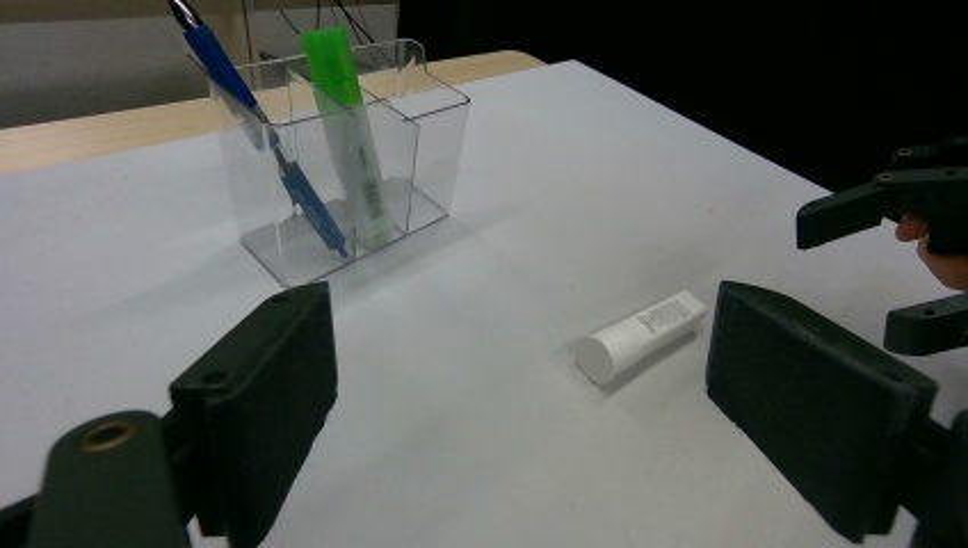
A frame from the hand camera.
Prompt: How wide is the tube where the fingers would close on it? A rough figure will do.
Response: 22 mm

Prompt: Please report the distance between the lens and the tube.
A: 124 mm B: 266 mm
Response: B

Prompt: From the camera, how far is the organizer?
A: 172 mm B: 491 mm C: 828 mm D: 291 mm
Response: D

